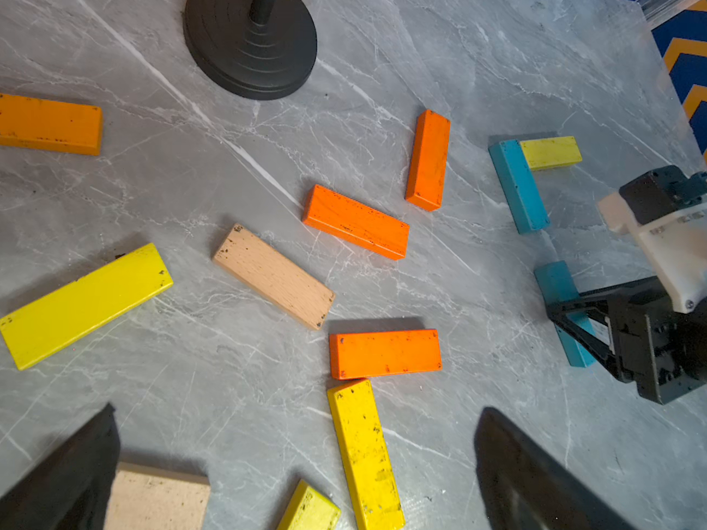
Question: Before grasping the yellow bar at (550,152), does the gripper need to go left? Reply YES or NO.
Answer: NO

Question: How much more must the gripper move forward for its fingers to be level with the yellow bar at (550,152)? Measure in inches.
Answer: 12.8 inches

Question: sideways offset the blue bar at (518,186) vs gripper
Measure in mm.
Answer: 217 millimeters right

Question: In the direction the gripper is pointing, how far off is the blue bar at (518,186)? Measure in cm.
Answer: 27.9 centimeters

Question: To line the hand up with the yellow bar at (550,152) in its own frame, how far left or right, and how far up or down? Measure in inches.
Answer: 10.7 inches right, 1.2 inches down

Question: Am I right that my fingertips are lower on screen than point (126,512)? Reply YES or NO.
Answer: NO

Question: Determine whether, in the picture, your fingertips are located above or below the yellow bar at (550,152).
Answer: below

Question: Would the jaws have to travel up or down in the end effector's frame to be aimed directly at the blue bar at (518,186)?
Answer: down

